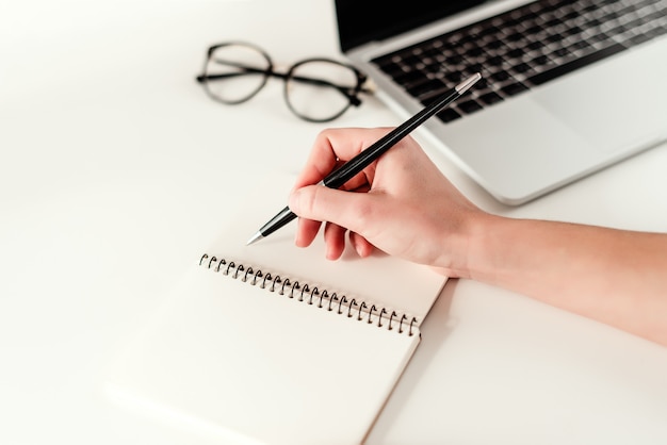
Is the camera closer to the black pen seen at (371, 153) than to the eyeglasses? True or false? True
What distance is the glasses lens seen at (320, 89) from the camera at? Roughly 32.5in from the viewpoint.
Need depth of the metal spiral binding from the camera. I'd say 25.8in.
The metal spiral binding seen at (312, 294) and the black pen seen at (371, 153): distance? I get 3.6in.
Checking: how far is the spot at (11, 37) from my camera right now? Roughly 33.7in from the viewpoint.
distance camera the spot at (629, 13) Estimated at 32.8in.
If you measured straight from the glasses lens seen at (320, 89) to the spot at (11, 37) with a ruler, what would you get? I'd say 9.4in.
